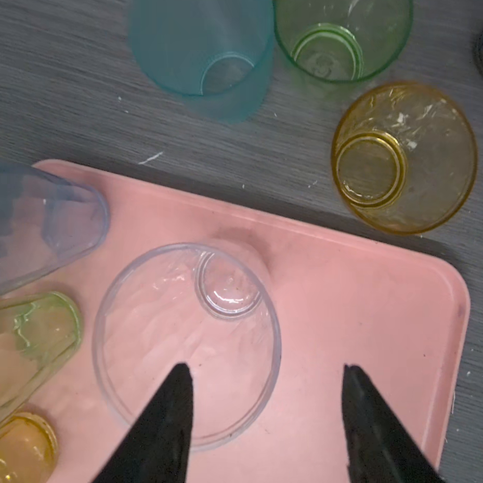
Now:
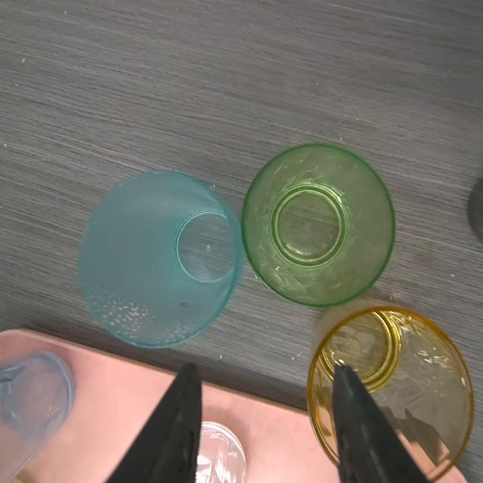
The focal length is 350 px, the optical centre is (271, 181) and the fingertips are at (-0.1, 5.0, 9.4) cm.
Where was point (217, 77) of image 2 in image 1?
out of view
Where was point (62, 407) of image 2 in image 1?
[96, 231]
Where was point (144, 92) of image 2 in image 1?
out of view
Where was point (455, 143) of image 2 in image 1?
out of view
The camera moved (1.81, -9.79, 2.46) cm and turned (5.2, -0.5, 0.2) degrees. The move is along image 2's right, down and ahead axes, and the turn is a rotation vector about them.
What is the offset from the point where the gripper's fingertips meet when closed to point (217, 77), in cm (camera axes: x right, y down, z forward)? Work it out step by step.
Same point in image 1: out of view, so can't triangulate
Depth by eye ≈ 30.2 cm
Right of the camera ≈ -4.7 cm
Down from the camera ≈ -8.4 cm
From the fingertips = (right, down, depth) - fingertips = (-4.7, -8.4, 30.2) - (-0.1, 5.0, 9.4) = (-4.6, -13.4, 20.8) cm
If I closed now, would that point be between the fingertips? no
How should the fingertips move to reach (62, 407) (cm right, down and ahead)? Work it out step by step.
Same point in image 1: (96, 231)
Lens distortion: small
With the camera's turn undone = (96, 231) rotated by (-5.2, 0.5, -0.2) degrees = (97, 264)
Disparity in y = 264 - 407 = -143 px
Pixels from centre = 264 - 181 = 83 px
Depth = (focal length · move down - pixels from centre · move ahead) / disparity = (350 · (-9.79) - 83 · 2.46) / (-143) = (-3426.5 - 204.18) / (-143) = -3630.68 / (-143) = 25.4 cm
Right of the camera ≈ -15.2 cm
Down from the camera ≈ 15.4 cm
From the fingertips = (right, down, depth) - fingertips = (-15.2, 15.4, 25.4) - (-0.1, 5.0, 9.4) = (-15.1, 10.4, 16.0) cm
If I closed now, would that point be between the fingertips? no
